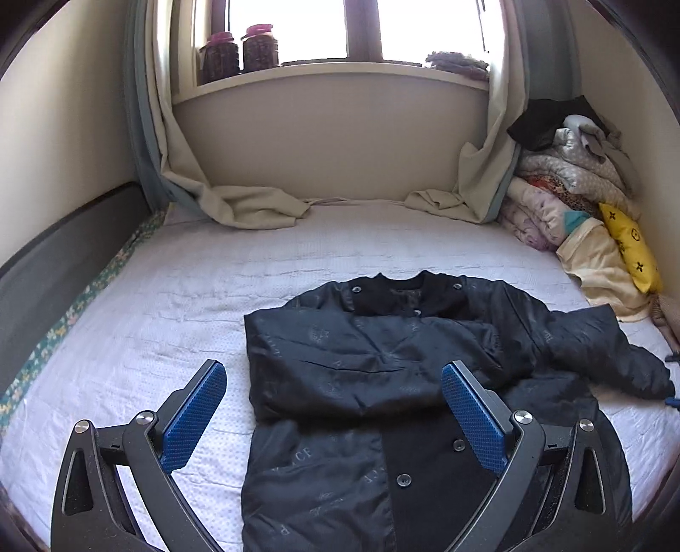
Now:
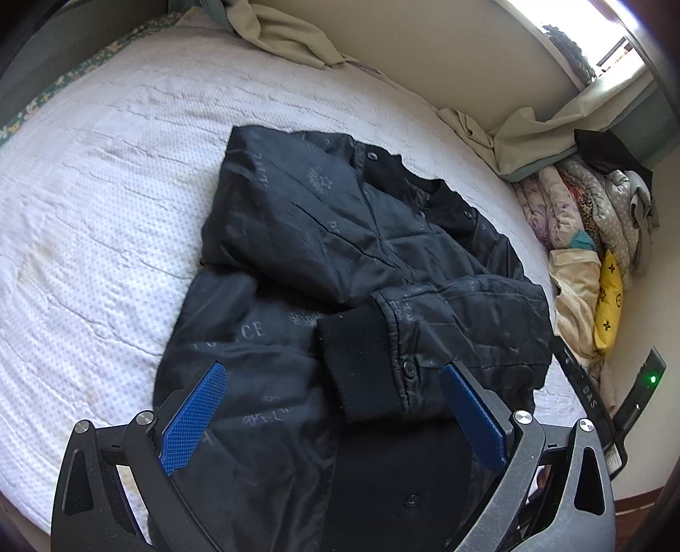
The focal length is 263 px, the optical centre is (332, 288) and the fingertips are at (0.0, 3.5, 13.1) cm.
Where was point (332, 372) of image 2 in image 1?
[372, 463]
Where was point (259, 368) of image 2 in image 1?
[313, 477]
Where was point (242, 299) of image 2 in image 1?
[290, 436]
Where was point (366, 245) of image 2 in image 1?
[369, 366]
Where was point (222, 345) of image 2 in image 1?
[283, 468]
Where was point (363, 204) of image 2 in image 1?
[357, 336]
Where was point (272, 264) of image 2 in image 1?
[302, 408]
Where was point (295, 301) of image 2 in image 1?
[329, 425]
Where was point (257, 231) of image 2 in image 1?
[285, 389]
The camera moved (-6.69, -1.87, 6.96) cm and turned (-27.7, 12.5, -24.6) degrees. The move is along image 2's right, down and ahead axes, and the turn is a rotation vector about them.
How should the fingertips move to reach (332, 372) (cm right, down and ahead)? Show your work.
Same point in image 1: (372, 463)
Lens distortion: too large to triangulate
Estimated depth ≈ 19.6 cm
Right of the camera ≈ 0.1 cm
Down from the camera ≈ 6.5 cm
From the fingertips = (right, down, depth) - fingertips = (0.1, 6.5, 19.6) - (0.0, 3.5, 13.1) = (0.1, 3.0, 6.5) cm
If I closed now, would that point be between the fingertips? no
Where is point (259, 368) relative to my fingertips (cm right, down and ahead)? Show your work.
Same point in image 1: (313, 477)
Lens distortion: too large to triangulate
Estimated depth ≈ 17.8 cm
Right of the camera ≈ -5.3 cm
Down from the camera ≈ 5.7 cm
From the fingertips = (right, down, depth) - fingertips = (-5.3, 5.7, 17.8) - (0.0, 3.5, 13.1) = (-5.3, 2.2, 4.7) cm
If I closed now, would that point be between the fingertips? no
